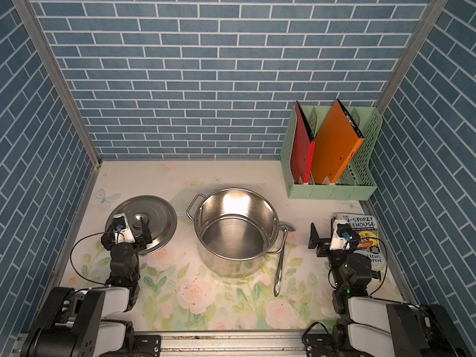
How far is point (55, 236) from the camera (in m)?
0.948
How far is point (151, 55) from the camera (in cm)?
90.0
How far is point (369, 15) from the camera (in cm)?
81.2
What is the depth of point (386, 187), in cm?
102.9
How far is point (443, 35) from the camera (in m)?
0.778
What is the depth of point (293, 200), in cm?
108.6
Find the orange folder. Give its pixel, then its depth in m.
(335, 144), 1.019 m
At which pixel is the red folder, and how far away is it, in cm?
(302, 155), 103.5 cm
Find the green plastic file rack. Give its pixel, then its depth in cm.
(356, 181), 115.2 cm
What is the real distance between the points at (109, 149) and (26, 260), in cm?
57.7
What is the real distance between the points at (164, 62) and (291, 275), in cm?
84.1
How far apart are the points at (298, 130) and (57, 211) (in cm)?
93.8
